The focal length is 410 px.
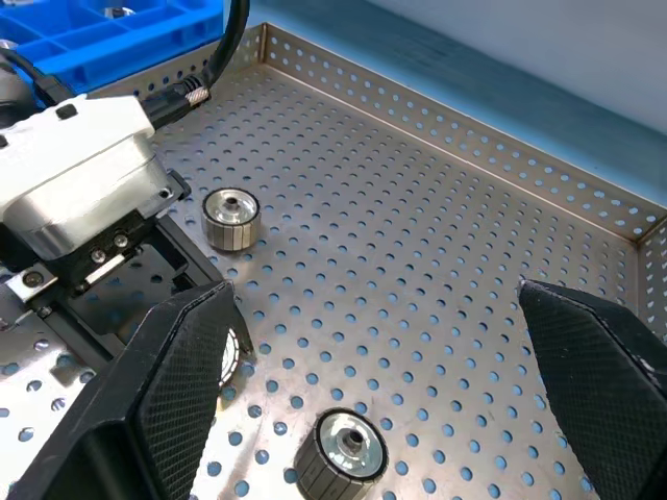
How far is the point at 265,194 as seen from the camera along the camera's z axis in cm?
30.4

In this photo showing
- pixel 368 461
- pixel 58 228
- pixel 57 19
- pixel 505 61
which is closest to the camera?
pixel 58 228

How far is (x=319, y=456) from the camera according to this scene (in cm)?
17.5

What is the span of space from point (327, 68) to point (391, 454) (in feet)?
1.135

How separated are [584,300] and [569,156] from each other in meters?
0.414

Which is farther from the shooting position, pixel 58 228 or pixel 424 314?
pixel 424 314

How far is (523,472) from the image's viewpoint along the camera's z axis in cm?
21.4

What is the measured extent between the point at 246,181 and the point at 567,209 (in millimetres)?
288

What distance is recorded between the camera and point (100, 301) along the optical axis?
223mm

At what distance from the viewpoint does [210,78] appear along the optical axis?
0.493 ft

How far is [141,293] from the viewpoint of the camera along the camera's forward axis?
0.231 m

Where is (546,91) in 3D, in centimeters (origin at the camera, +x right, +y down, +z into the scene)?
(27.1, -20.0, 50.4)

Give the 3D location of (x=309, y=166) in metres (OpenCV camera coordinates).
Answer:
(-0.016, -0.070, 0.337)

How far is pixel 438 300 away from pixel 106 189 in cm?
21.8

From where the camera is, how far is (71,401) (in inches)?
7.40

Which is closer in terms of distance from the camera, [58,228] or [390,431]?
[58,228]

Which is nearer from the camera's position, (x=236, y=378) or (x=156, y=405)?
(x=156, y=405)

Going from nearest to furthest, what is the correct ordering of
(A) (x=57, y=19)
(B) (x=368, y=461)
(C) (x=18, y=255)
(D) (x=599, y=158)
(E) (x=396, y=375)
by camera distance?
(C) (x=18, y=255), (B) (x=368, y=461), (E) (x=396, y=375), (A) (x=57, y=19), (D) (x=599, y=158)

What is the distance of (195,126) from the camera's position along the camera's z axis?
0.337 metres

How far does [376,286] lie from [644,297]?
8.15 inches

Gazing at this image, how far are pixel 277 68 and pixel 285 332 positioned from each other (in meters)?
0.303

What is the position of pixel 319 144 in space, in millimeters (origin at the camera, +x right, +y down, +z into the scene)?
(-8, -94, 359)

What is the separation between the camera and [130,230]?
169mm
